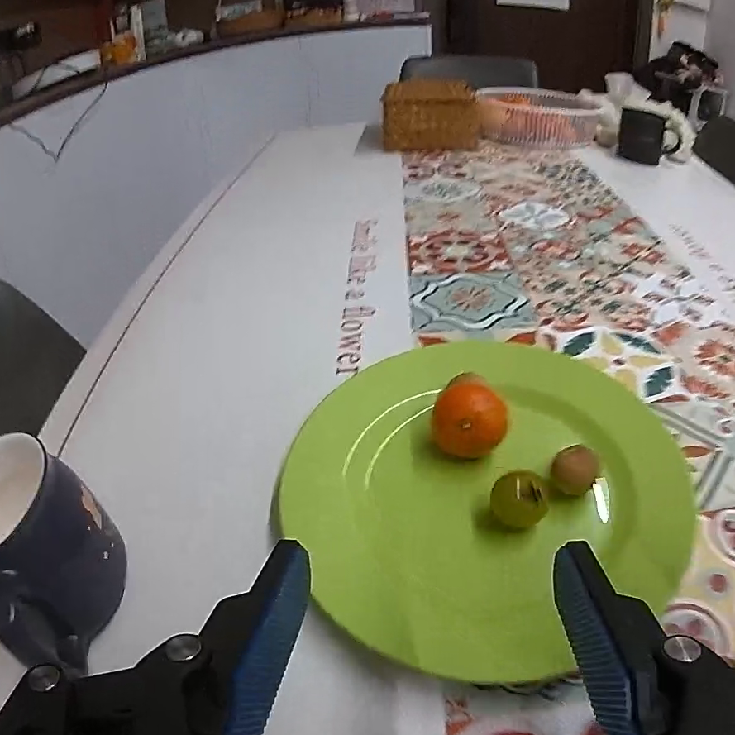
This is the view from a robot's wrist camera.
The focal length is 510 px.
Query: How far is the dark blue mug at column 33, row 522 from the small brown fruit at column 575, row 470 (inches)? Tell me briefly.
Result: Approximately 10.1 inches.
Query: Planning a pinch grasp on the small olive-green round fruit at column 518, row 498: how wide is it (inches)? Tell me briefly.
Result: Close to 1.1 inches.
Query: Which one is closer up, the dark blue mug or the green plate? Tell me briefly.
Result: It's the dark blue mug.
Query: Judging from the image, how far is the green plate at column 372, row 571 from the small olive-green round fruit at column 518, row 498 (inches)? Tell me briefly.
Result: Estimated: 3.0 inches.
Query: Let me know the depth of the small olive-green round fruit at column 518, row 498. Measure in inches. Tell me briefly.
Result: Roughly 9.3 inches.
